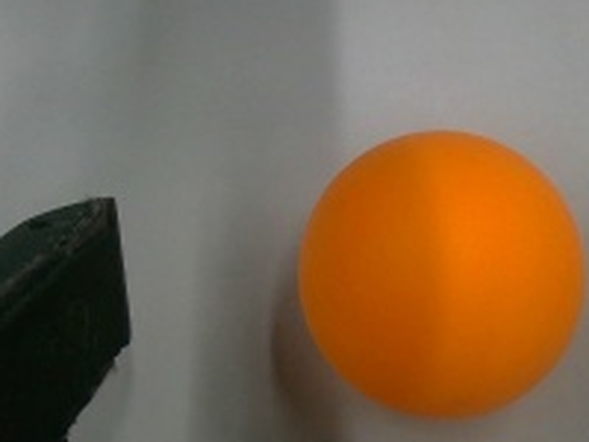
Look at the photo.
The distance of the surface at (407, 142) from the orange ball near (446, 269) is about 18 mm.
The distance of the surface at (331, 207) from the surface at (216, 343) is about 41 mm.
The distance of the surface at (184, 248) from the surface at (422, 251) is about 56 mm.
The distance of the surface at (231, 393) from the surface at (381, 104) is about 58 mm.
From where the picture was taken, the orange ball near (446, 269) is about 76 mm away.
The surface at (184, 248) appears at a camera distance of 120 mm.
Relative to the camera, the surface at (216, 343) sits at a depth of 115 mm.
